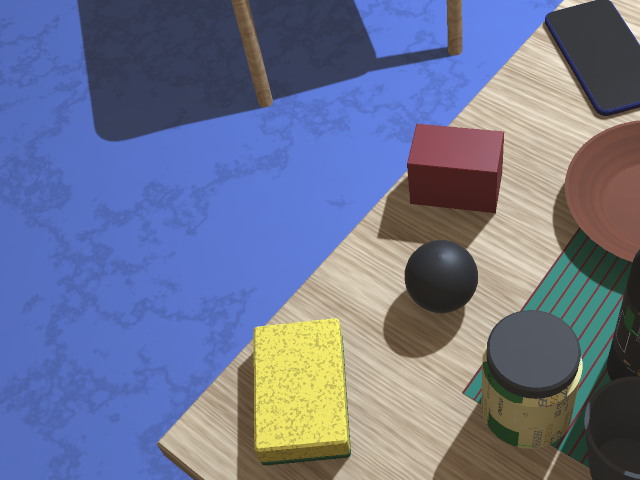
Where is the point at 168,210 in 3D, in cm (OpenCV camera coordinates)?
(-27.1, -5.3, 166.0)

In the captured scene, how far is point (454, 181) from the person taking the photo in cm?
80.5

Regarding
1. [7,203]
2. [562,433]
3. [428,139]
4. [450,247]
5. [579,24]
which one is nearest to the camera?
[562,433]

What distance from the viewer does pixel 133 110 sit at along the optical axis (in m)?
1.816

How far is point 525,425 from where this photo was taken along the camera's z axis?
66.1 centimetres

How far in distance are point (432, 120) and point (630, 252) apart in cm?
96.3

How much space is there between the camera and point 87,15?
200.1cm

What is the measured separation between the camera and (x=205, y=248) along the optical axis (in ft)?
5.251

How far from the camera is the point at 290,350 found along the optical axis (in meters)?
0.741

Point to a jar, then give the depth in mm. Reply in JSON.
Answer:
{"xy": [530, 378], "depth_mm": 625}

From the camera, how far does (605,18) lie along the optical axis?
0.939 m

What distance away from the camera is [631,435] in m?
0.687

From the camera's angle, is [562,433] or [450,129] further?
[450,129]

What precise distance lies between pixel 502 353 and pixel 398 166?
3.388 ft

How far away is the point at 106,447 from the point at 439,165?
0.838 m

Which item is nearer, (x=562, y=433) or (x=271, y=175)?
(x=562, y=433)

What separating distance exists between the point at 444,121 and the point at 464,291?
0.997 m

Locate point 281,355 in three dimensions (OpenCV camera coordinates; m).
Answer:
(-0.031, 0.092, 0.739)

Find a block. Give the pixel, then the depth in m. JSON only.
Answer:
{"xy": [455, 167], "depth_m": 0.791}
